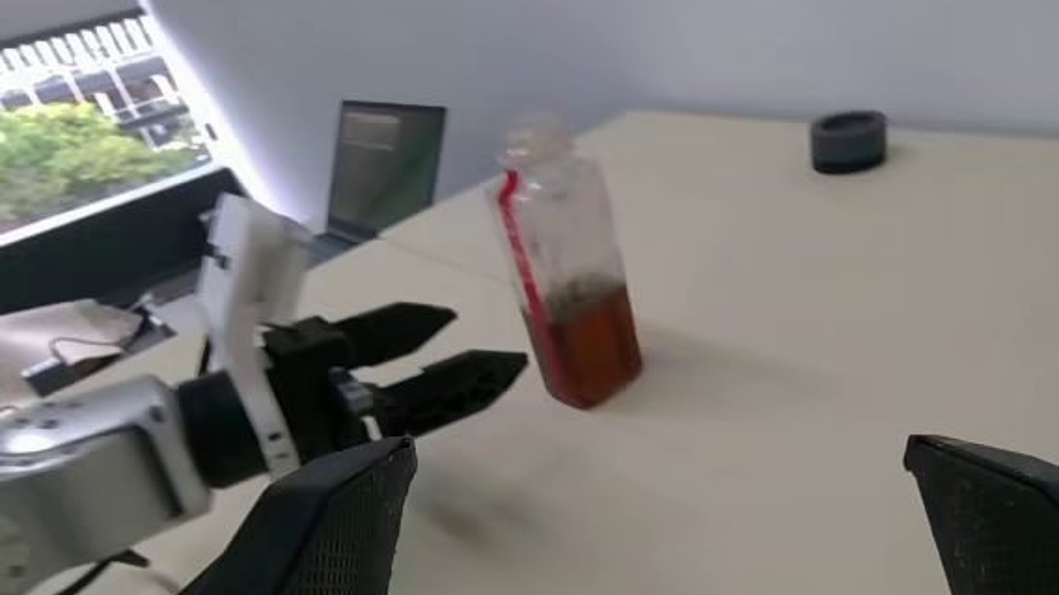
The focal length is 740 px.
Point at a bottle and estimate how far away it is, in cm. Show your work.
Pixel: (569, 280)
Edge pixels: (531, 123), (602, 401)
Size in pixels = √((602 − 531)² + (401 − 123)²) = 287 px
Physical size ≈ 15.0 cm
Distance = focal length × physical size / size in pixels = 740 × 15.0 / 287 = 38.7 cm
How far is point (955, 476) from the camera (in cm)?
8.9
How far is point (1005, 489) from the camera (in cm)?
7.9
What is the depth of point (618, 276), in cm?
38.7
